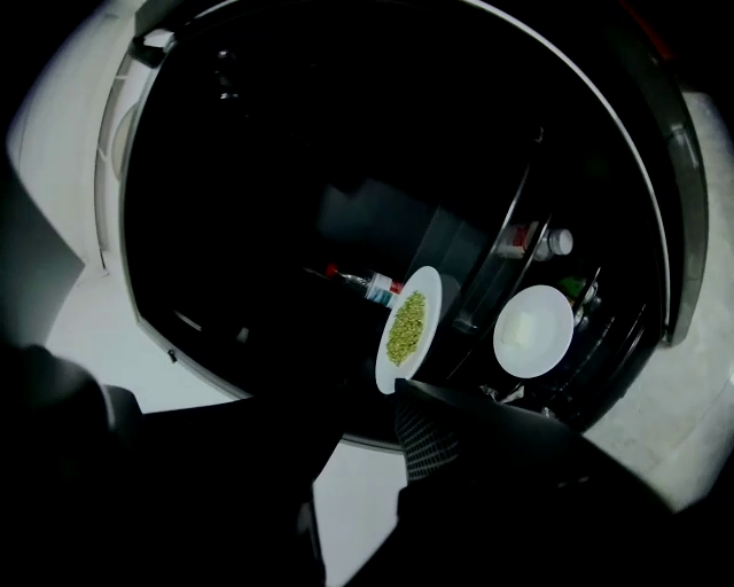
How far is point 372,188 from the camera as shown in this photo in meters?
0.333

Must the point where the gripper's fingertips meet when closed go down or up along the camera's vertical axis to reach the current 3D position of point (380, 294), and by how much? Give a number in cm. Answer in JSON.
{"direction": "up", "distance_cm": 5.4}

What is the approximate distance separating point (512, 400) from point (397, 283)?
1.045ft

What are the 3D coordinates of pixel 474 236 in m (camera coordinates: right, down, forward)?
(0.232, -0.127, 0.336)

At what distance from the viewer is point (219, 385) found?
0.141 m

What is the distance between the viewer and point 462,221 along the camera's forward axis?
1.069 feet

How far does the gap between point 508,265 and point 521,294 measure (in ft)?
0.364

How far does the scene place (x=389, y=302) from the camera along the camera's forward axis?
357mm

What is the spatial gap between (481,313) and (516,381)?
0.199 meters

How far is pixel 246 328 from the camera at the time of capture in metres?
0.205

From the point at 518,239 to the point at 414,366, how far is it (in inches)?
11.59

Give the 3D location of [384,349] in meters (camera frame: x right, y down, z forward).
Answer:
(0.023, 0.076, 0.235)

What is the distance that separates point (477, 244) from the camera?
341mm

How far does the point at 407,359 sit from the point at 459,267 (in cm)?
28.7

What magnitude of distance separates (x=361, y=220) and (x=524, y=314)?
36.1 centimetres

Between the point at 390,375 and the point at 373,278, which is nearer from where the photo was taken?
the point at 390,375

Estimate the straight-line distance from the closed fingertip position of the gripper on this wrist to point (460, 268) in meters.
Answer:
0.352

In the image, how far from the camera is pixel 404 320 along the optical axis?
213mm

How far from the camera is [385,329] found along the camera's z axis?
26.4cm

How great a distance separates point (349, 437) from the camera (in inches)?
5.80

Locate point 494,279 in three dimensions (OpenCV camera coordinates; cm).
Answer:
(30.1, -3.7, 35.9)

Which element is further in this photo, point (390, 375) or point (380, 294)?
point (380, 294)

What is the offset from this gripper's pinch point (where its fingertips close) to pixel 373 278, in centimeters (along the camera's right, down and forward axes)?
(1.7, -8.8, 25.2)
